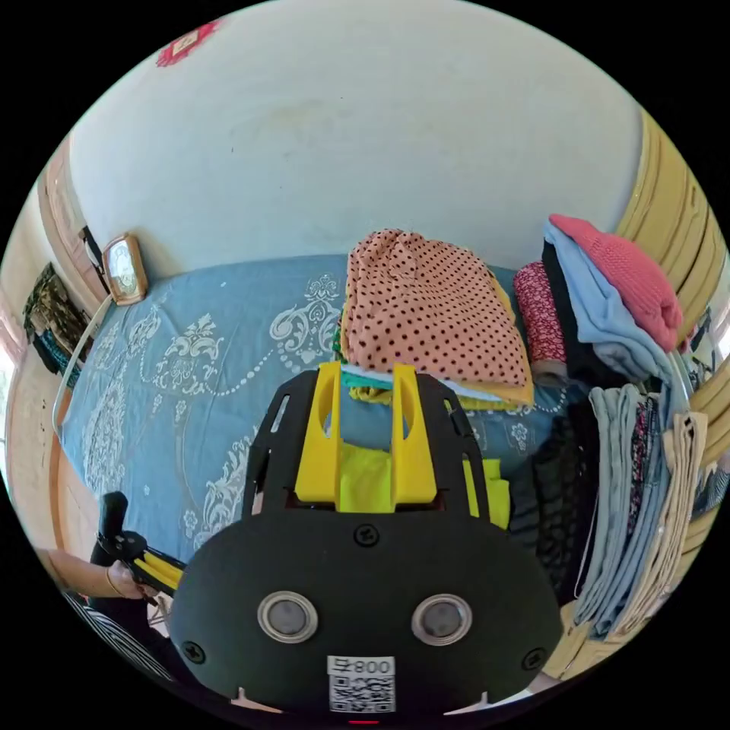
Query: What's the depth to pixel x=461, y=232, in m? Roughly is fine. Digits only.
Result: 0.52
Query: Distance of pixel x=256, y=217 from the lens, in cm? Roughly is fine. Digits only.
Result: 50
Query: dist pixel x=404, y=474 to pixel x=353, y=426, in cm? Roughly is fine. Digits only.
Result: 29
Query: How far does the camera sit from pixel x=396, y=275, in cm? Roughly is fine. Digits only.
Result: 33
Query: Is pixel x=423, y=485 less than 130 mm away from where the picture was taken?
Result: Yes.
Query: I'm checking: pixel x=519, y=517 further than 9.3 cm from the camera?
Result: Yes.
